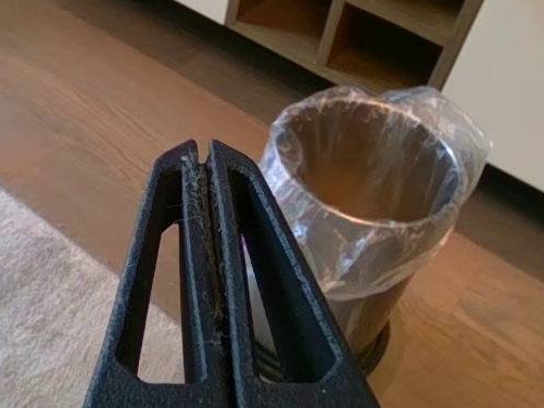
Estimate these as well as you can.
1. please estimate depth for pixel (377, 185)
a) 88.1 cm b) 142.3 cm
a
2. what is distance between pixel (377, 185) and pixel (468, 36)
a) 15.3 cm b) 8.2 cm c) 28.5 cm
c
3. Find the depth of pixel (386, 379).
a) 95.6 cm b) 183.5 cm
a
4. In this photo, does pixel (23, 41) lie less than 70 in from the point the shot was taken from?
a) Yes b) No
a
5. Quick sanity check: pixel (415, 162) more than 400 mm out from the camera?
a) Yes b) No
a
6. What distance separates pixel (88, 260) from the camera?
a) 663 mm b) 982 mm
b
